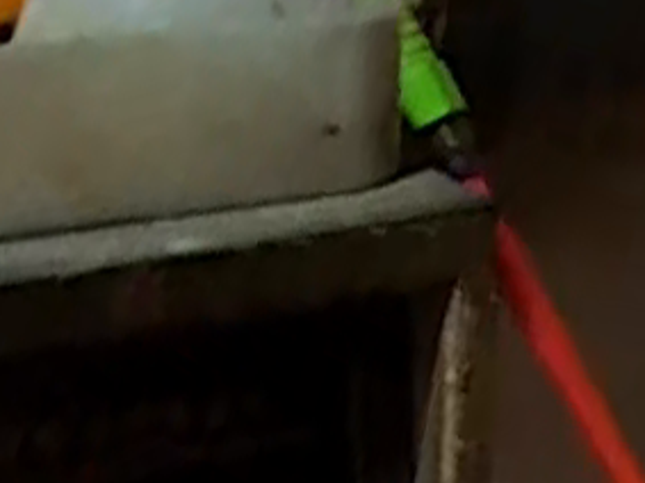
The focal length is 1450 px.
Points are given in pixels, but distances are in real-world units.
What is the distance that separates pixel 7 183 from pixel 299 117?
7.9 centimetres

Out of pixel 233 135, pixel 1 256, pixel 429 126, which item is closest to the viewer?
pixel 1 256

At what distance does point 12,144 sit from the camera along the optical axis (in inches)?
14.29

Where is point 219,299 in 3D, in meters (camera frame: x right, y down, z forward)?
(-0.027, 0.015, 0.374)

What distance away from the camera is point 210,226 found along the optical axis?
38.3 cm

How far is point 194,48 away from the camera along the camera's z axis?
395 millimetres

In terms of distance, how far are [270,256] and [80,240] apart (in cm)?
4.8

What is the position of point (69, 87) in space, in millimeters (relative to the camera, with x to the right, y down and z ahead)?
(-65, -39, 371)

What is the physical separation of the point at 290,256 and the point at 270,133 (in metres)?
0.047

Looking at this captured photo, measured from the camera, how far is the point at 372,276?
38.2cm

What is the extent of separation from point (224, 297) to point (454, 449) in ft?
0.274

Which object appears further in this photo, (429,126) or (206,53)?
(429,126)

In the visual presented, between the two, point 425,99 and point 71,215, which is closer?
point 71,215

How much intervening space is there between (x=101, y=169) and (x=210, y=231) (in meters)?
0.033

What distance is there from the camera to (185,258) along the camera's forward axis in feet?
1.179

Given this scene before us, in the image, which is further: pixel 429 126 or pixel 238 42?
pixel 429 126

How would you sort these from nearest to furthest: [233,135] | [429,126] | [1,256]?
[1,256], [233,135], [429,126]

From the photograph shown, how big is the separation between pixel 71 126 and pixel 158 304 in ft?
0.169

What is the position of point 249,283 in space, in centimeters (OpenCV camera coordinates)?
(-1.9, 1.1, 37.5)

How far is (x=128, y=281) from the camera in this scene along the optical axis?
0.360 meters

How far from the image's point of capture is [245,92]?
0.394 m

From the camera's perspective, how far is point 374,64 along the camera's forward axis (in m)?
0.409

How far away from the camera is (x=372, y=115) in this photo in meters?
0.411
